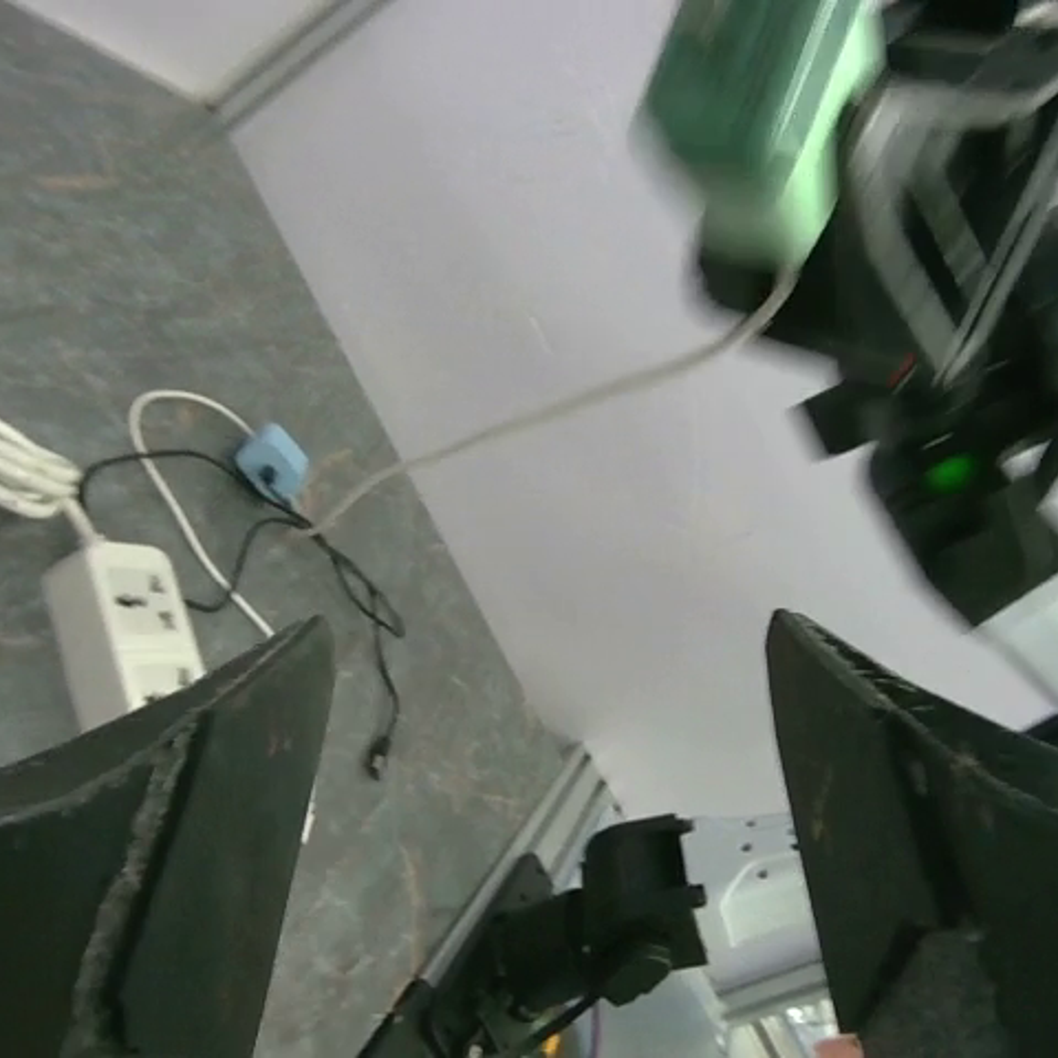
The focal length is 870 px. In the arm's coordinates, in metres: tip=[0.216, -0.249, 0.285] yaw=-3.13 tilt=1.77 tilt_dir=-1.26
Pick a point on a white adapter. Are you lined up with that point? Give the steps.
White adapter: at (113, 596)
Where the gripper would land, going straight down: left of the picture
Error right in the picture: about -0.010 m, after correcting for the viewing angle (in raw pixels, the point is right of the landing spot)
Error up in the picture: about 0.203 m
Picture right, in the arm's axes = (cos(yaw), sin(yaw)) = (cos(-3.13), sin(-3.13)) = (-1.000, -0.012)
Picture up, in the arm's axes = (-sin(yaw), cos(yaw)) = (0.012, -1.000)
Move = error right * picture right + error up * picture up = -0.010 * (-1.000, -0.012) + 0.203 * (0.012, -1.000) = (0.012, -0.203) m
Goal = tip + move = (0.216, -0.249) + (0.012, -0.203) = (0.228, -0.452) m
Length of the move = sqrt(0.012^2 + (-0.203)^2) = 0.203 m
Lined up (within 0.02 m)? 0.203 >= 0.02, so no
